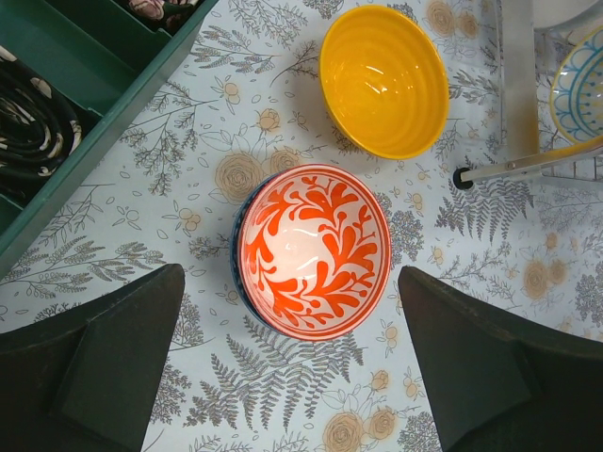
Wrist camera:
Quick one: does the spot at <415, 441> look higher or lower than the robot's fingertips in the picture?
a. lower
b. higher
a
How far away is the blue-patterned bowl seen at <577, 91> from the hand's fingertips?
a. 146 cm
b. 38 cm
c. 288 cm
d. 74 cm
b
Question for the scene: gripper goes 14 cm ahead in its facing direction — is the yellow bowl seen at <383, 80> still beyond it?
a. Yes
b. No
a
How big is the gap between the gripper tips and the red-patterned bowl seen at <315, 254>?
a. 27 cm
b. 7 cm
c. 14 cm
c
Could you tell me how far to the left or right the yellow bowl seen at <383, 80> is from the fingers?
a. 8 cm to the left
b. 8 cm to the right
b
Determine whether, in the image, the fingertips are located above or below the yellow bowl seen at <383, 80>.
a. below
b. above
a
